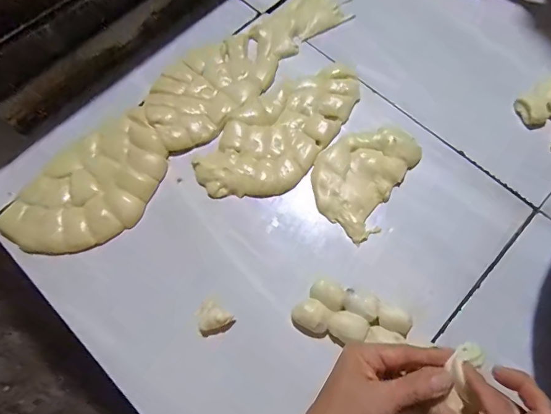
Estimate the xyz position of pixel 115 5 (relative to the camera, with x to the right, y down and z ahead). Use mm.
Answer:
(-208, -265, 507)

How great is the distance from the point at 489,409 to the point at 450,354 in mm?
47

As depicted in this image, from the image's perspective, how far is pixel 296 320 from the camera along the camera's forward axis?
0.399m

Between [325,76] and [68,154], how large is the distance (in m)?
0.363

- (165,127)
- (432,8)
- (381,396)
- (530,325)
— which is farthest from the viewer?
(432,8)

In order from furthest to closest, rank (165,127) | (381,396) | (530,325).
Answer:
(165,127) → (530,325) → (381,396)

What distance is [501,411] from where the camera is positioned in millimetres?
242

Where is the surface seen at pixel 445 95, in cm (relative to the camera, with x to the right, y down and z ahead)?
(25.6, -16.7, 52.1)

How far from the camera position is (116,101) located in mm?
552

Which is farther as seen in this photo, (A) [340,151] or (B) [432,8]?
(B) [432,8]

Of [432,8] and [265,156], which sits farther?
[432,8]

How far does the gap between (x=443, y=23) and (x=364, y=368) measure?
1.746 feet

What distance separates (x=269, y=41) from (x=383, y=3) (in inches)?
7.86

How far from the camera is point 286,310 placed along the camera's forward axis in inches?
17.09

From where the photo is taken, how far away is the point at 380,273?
42.5 centimetres

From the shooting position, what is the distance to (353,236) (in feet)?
1.439

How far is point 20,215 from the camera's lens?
18.79 inches

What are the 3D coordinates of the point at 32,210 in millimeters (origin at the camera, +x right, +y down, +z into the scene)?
(-299, 6, 477)

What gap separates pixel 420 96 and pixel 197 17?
1.235 feet

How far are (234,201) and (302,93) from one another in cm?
18.6

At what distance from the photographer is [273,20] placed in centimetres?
57.5

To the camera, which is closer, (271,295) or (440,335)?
(440,335)

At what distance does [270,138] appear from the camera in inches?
19.31
